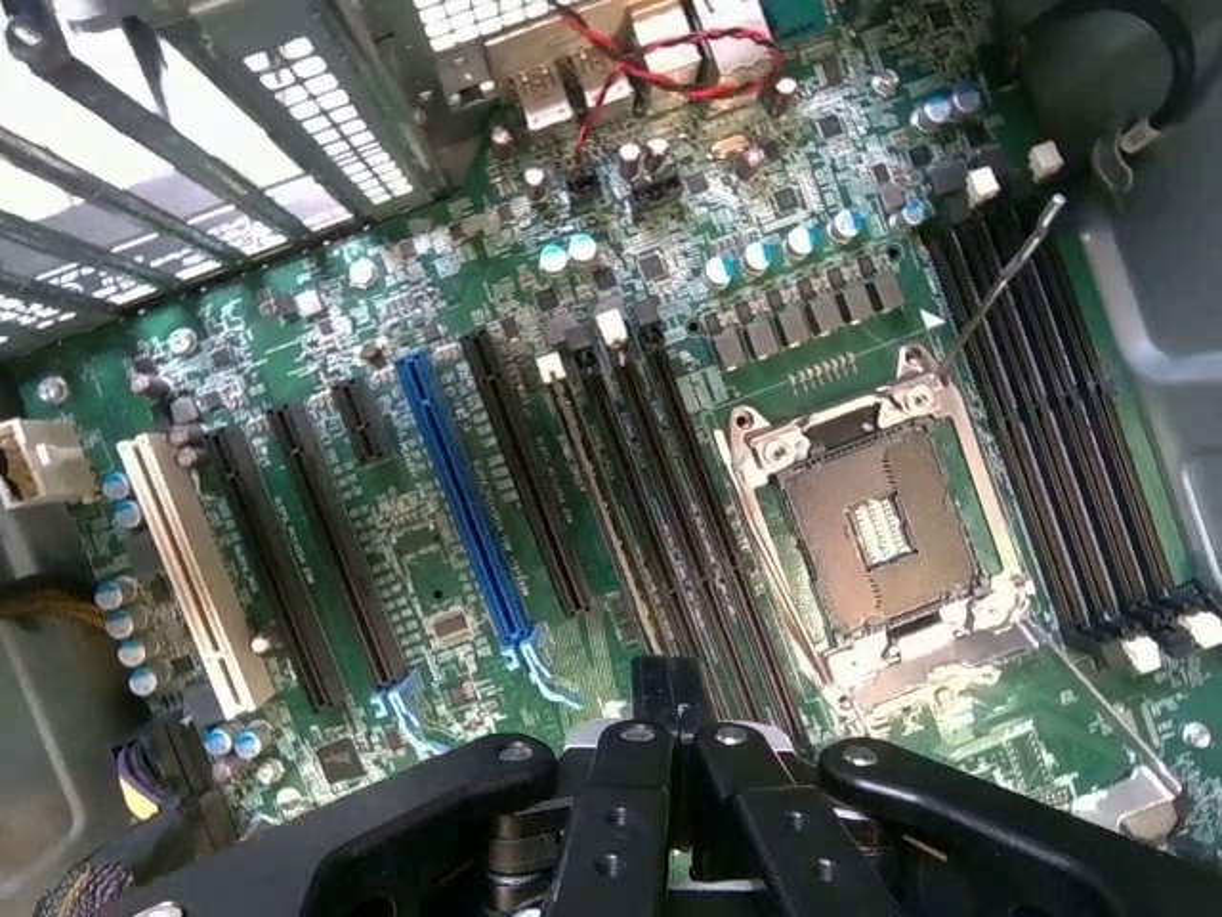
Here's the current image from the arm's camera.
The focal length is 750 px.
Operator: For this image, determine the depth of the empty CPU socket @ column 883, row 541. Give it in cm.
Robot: 23.4 centimeters
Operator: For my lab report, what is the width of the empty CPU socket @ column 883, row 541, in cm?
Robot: 4.9 centimeters
